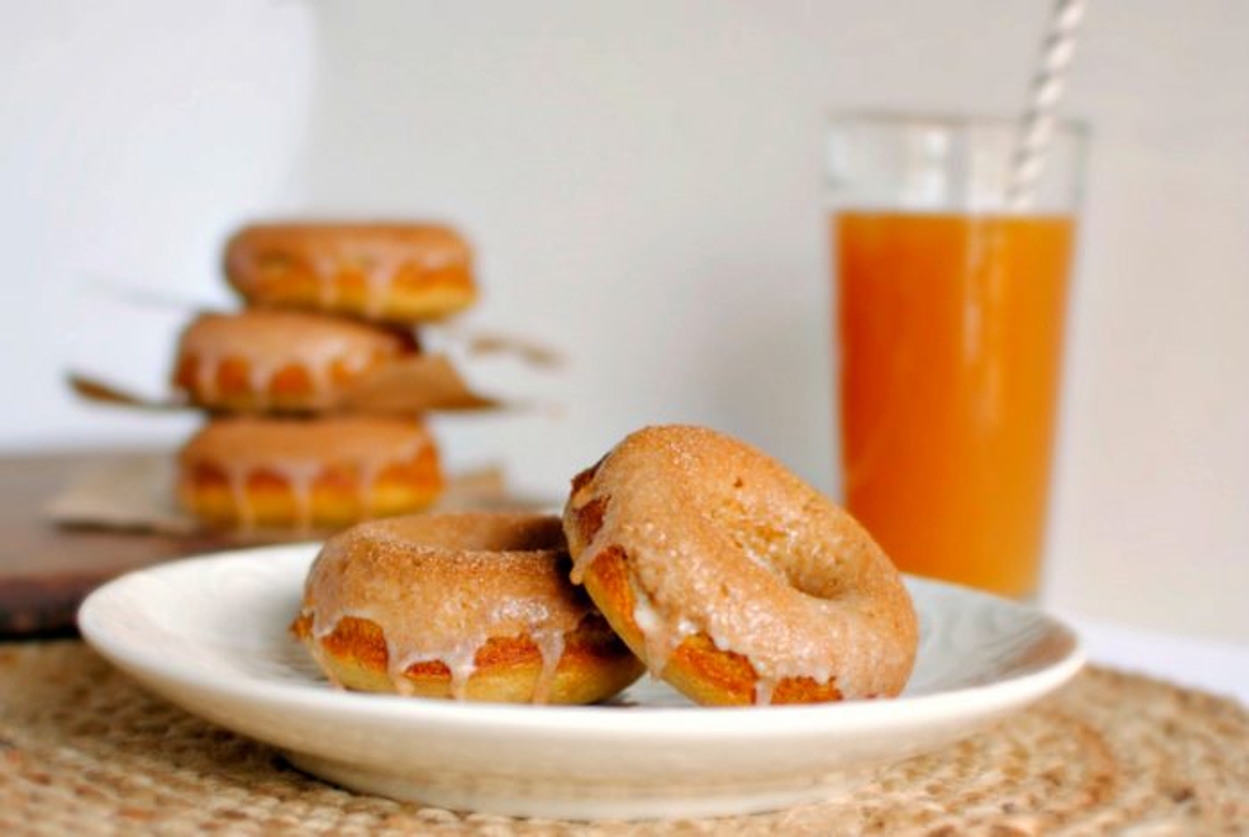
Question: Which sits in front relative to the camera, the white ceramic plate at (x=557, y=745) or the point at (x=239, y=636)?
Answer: white ceramic plate at (x=557, y=745)

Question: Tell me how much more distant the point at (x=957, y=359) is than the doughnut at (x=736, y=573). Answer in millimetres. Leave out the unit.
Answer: 248

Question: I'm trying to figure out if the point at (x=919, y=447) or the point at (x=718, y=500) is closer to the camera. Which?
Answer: point at (x=718, y=500)

